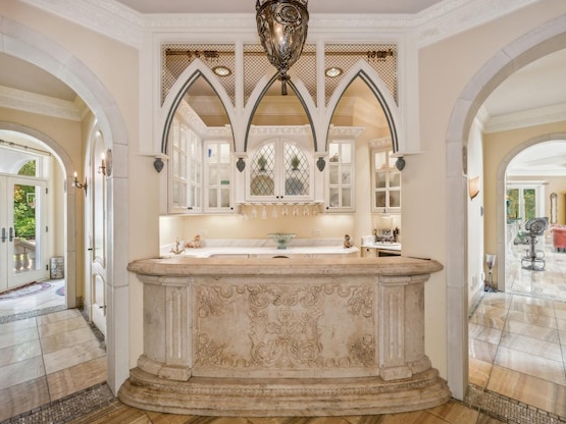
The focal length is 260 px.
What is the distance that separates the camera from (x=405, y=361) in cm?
182

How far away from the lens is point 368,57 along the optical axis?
1997 millimetres

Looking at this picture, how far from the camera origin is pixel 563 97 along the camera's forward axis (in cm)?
362

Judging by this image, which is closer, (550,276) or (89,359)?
(89,359)

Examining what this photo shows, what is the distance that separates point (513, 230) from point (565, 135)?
7.24 m

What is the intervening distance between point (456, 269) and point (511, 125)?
391 cm

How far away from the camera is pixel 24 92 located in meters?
3.30

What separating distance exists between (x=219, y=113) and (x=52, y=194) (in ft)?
13.2

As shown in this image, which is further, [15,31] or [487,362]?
[487,362]

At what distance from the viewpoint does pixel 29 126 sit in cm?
340

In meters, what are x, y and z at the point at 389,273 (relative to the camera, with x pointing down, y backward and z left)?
(0.41, -1.74, -0.71)

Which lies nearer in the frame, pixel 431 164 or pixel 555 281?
pixel 431 164

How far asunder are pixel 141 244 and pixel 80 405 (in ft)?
3.86

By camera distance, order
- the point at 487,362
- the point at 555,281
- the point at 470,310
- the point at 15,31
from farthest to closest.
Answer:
1. the point at 555,281
2. the point at 470,310
3. the point at 487,362
4. the point at 15,31

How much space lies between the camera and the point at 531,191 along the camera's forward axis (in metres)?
10.7

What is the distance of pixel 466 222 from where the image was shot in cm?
187

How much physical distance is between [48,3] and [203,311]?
2.24 meters

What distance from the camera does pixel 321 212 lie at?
412 cm

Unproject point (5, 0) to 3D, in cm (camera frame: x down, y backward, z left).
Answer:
(-127, -156, 166)

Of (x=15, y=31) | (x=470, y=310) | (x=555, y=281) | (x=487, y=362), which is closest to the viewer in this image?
(x=15, y=31)

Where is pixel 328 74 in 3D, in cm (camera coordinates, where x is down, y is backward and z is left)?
(-149, -281, -50)

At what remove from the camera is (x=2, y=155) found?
4.63m

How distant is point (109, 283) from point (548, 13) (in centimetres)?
338
